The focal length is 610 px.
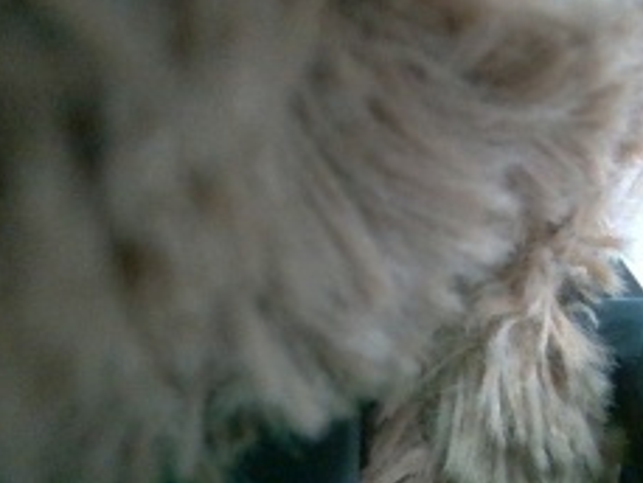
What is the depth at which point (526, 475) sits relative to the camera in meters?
0.072

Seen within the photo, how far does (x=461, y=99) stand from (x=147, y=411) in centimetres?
4.5

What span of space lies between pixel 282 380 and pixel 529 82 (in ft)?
0.137

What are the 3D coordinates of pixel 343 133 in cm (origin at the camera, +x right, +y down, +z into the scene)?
(0.2, -1.1, 6.3)

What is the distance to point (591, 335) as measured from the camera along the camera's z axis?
0.243 ft

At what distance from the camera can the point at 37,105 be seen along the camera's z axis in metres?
0.055

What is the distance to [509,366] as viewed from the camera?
0.237 ft

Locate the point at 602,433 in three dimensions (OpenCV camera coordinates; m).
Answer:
(0.036, 0.025, 0.073)

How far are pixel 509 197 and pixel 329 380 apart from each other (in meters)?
0.029

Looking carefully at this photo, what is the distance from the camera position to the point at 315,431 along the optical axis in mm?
66

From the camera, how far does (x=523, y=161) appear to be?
6.8 cm

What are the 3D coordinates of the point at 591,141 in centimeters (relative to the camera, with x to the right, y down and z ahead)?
(3.2, -1.2, 6.8)

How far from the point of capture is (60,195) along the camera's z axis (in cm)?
5.7

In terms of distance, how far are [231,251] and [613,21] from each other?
0.047 m

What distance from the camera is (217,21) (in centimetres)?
5.7

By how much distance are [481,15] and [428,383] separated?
4.3 cm

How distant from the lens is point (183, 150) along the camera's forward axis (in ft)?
0.191

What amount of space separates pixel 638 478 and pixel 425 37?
0.058 meters
